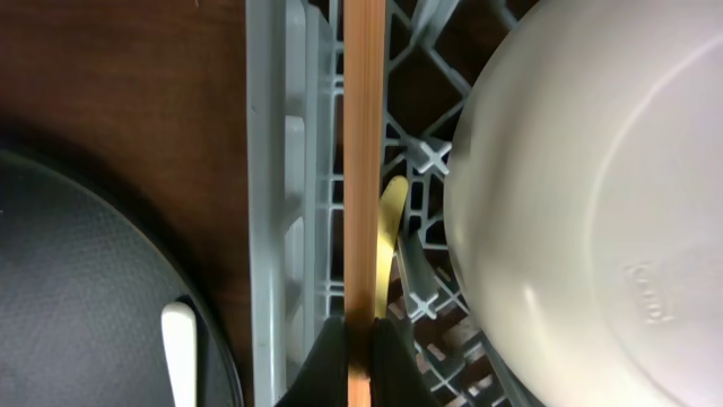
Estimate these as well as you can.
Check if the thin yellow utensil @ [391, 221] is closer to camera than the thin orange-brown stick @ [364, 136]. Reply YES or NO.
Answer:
NO
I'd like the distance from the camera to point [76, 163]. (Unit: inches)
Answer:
8.9 in
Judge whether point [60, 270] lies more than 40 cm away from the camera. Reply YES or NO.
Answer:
NO
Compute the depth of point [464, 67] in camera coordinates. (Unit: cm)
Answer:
19.8 cm
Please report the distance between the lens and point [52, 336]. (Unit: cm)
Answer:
25.1 cm
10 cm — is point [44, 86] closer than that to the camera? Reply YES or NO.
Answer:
NO
